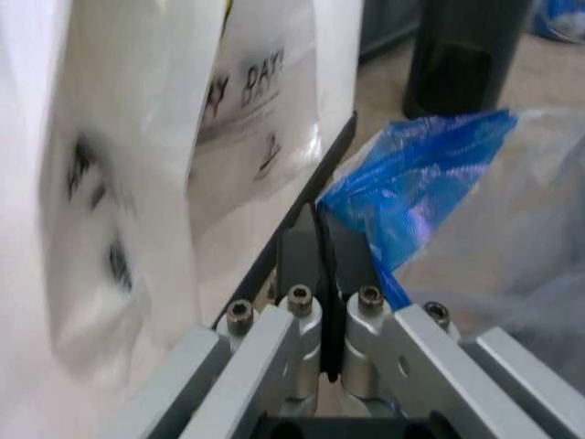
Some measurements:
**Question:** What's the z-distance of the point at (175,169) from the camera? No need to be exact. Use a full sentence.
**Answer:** The z-distance from the camera to the point at (175,169) is 147 mm.

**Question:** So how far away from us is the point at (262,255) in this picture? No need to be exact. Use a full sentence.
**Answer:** In this image, the depth of the point at (262,255) is roughly 496 mm.

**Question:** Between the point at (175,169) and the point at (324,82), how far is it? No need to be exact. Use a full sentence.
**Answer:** The straight-line distance between the point at (324,82) and the point at (175,169) is 443 mm.

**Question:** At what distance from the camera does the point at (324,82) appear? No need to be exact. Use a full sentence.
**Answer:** The distance between the lens and the point at (324,82) is 539 mm.

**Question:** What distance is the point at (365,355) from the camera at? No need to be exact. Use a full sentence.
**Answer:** The point at (365,355) has a depth from the camera of 90 mm.

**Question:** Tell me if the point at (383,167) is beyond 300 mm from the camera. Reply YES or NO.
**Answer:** NO.

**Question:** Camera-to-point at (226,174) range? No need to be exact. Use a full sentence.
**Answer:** The point at (226,174) lies at roughly 296 mm from the camera.

